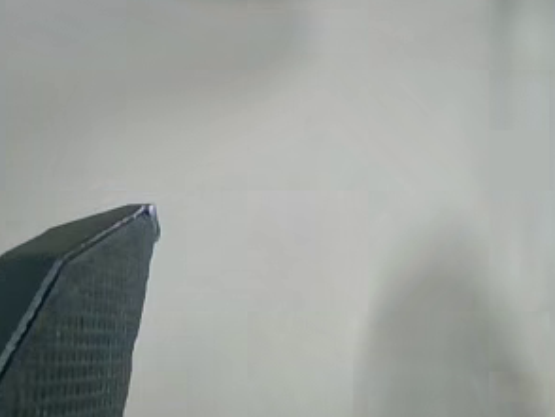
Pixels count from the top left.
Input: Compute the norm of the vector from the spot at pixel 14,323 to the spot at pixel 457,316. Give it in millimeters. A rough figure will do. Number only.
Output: 79
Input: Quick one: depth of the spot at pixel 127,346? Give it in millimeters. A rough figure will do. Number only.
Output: 95
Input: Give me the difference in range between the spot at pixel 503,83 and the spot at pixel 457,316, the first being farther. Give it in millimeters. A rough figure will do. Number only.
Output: 48
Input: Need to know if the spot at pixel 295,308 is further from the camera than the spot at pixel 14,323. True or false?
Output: True
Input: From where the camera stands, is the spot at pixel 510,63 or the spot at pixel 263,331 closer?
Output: spot at pixel 263,331
